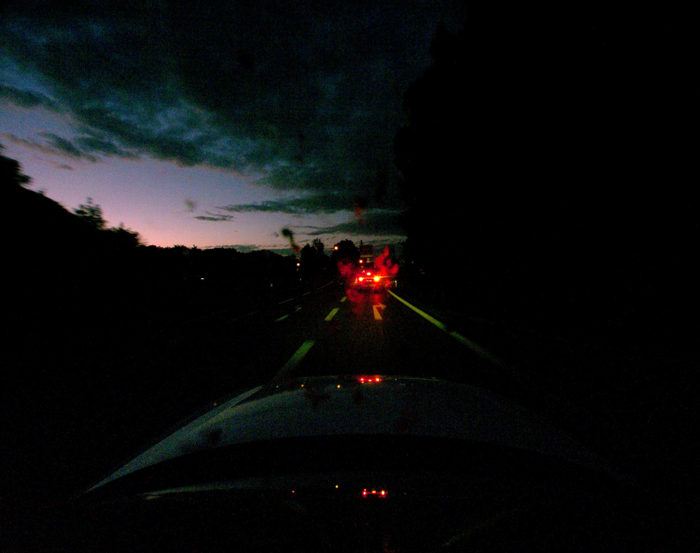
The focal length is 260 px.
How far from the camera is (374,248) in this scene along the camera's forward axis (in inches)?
1959

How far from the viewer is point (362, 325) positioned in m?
7.99

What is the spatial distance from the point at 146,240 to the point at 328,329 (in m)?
39.5

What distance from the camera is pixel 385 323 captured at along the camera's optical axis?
324 inches

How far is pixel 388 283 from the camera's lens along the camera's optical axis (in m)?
33.3

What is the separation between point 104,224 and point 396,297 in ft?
114

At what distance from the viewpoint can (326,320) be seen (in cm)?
900

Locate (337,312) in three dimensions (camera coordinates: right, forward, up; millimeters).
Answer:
(-714, 10802, -1525)

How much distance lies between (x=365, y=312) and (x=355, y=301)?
173 inches

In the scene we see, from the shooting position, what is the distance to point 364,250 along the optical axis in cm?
4988

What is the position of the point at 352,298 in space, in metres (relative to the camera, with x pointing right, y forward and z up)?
(-0.13, 16.54, -1.47)

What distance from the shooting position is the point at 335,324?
8.30m

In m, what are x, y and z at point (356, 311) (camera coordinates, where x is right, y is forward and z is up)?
(0.05, 10.94, -1.52)

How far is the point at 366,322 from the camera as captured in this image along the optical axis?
8.52 metres

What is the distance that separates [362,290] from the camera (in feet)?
77.6
